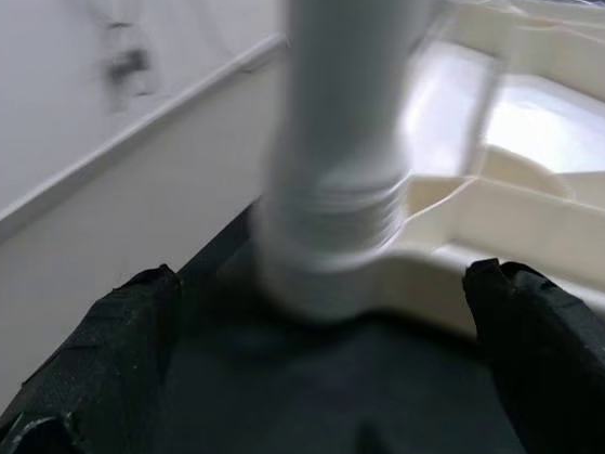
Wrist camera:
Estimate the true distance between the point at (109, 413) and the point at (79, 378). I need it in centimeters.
0.8 cm.
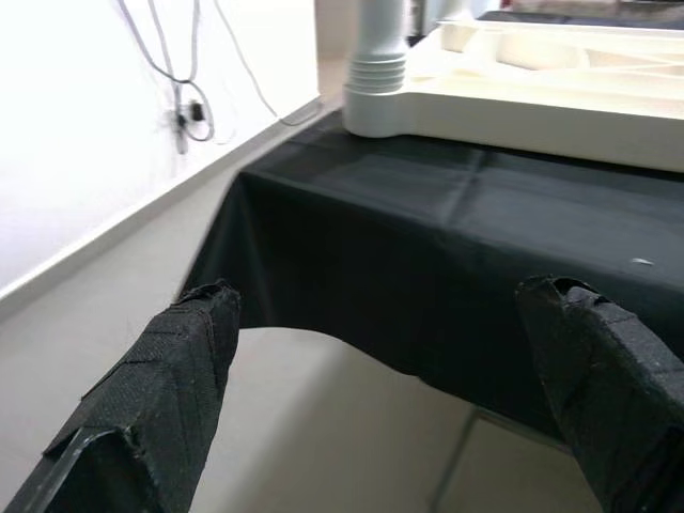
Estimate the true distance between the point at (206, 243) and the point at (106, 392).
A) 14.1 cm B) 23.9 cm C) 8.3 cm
B
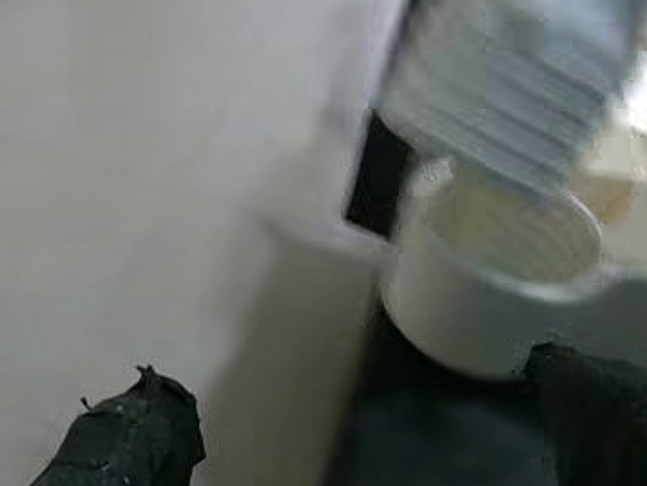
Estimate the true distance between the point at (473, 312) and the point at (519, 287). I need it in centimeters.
1.5 cm.
